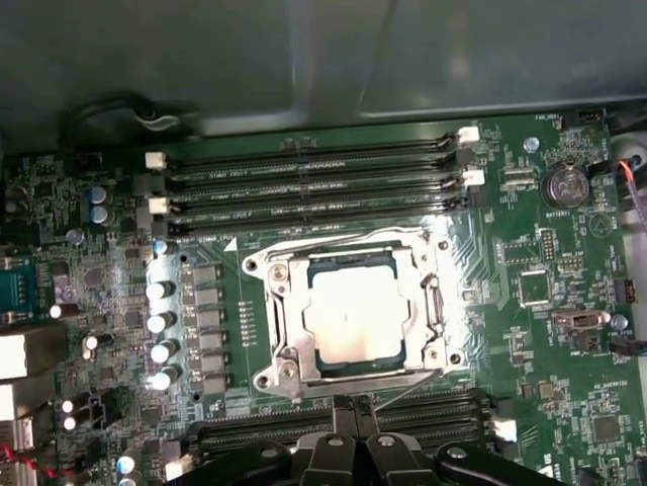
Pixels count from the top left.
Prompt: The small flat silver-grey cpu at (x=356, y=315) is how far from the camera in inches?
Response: 7.4 inches

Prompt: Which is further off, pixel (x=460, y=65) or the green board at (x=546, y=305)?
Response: the green board at (x=546, y=305)

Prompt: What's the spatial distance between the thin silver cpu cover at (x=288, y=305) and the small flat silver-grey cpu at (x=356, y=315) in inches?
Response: 1.3 inches

